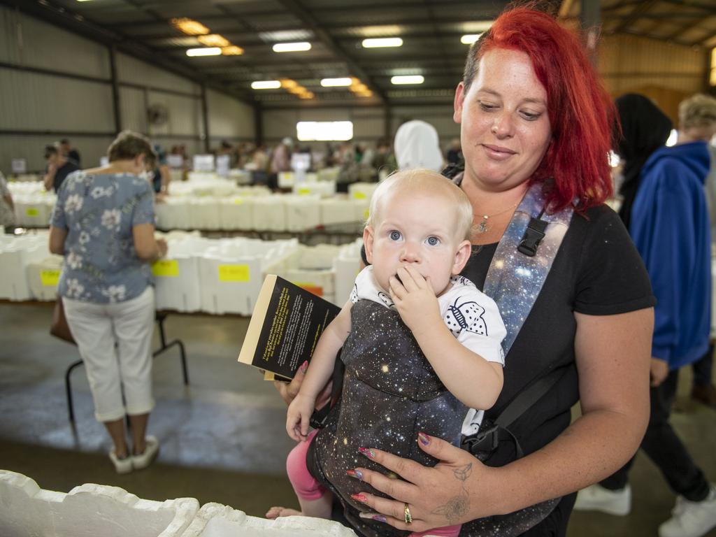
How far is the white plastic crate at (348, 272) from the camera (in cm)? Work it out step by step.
Edges: (360, 238), (339, 306)
True size ≈ 37.4 cm
Apparent size = sqrt((360 - 339)^2 + (306 - 238)^2) = 71 px
Focal length ≈ 520 px
Distance = focal length * true size / apparent size = 520 * 37.4 / 71 = 273.9 cm
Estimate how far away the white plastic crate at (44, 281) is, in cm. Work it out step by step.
Edges: (48, 255), (48, 301)
True size ≈ 28.0 cm
Apparent size = 301 - 255 = 46 px
Distance = focal length * true size / apparent size = 520 * 28.0 / 46 = 316.5 cm
